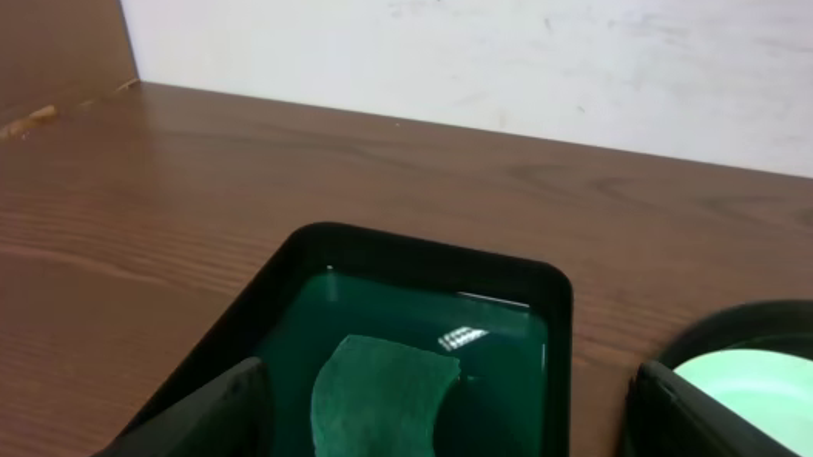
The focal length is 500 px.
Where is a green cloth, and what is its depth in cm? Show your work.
Pixel: (380, 403)
Endpoints: (310, 407), (434, 423)
Size in pixels = √((434 - 310)² + (423 - 407)²) = 125 px
True size ≈ 6.1 cm
Distance from the camera = focal length · true size / size in pixels = 500 · 6.1 / 125 = 24.4 cm
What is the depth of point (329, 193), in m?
0.468
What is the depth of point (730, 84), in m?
0.542
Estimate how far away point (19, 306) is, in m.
0.324
